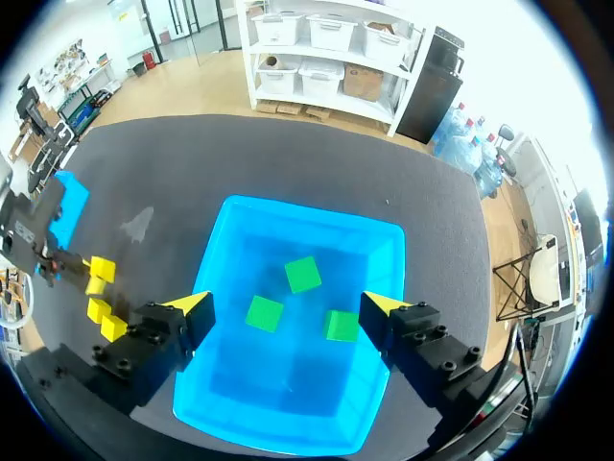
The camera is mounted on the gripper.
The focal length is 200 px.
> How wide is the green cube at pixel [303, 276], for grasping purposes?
2.9 cm.
